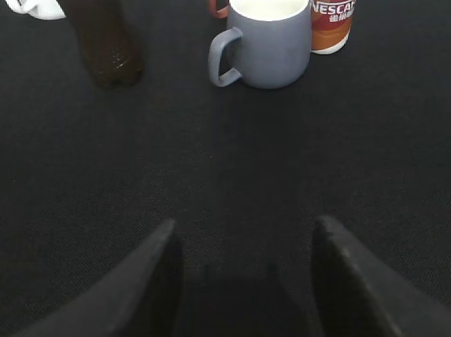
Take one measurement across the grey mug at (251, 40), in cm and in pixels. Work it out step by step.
Real size ~ 9.4 cm
Edges: (212, 40), (310, 40)
Size in the image = 310 - 212 = 98 px
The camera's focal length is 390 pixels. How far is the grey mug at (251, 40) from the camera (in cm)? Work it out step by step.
Distance = focal length * real size / size in the image = 390 * 9.4 / 98 = 37.4 cm
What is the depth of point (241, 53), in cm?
36.1
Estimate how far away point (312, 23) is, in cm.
39.1
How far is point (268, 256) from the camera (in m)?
0.282
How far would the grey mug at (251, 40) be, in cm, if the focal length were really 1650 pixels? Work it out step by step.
Distance = focal length * real size / size in the image = 1650 * 9.4 / 98 = 158.3 cm
